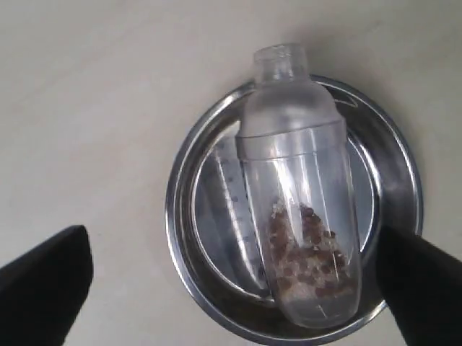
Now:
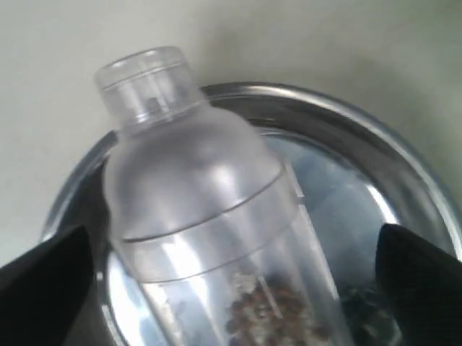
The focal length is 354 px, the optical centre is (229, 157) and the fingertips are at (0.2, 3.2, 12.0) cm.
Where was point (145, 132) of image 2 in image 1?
[274, 85]
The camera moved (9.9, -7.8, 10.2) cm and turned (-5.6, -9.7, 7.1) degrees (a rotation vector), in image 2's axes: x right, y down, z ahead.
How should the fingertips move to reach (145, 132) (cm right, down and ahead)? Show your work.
Same point in image 1: (274, 85)
Lens distortion: small
Without the rotation = (274, 85) rotated by (5.6, 9.7, -7.1) degrees = (327, 36)
Disparity in x = 327 - 145 = 182 px
Pixels from centre = 327 - 229 = 98 px
Depth = (focal length × move right - pixels from centre × move ahead) / disparity = (354 × 9.9 - 98 × 10.2) / 182 = (3504.6 - 999.6) / 182 = 2505 / 182 = 13.8 cm
Right of the camera = (x - centre x) × depth / focal length = (145 - 229) × 13.8 / 354 = -3.3 cm
Down from the camera = (y - centre y) × depth / focal length = (132 - 157) × 13.8 / 354 = -1.0 cm
Offset = (right, down, depth) - fingertips = (-3.3, -1.0, 13.8) - (0.2, 3.2, 12.0) = (-3.5, -4.2, 1.8) cm
Would the fingertips close on that exact spot? no
